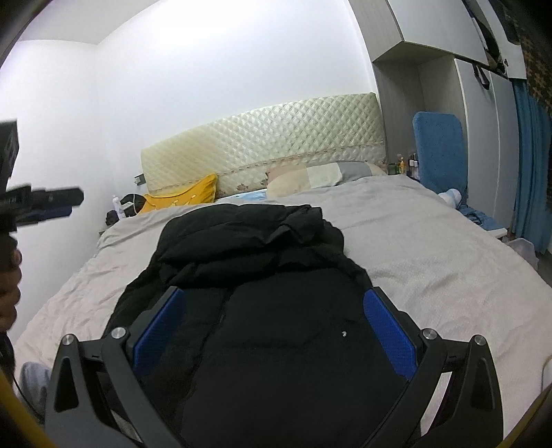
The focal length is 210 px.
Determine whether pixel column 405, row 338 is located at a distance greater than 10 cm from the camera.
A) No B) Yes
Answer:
A)
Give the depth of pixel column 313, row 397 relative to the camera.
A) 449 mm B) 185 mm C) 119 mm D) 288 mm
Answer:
B)
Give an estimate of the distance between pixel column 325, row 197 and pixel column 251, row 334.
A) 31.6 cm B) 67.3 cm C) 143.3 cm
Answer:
B)
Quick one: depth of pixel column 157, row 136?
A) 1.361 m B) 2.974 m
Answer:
A)
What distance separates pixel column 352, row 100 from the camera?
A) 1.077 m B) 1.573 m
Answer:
A)
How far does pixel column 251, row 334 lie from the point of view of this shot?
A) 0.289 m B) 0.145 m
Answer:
A)
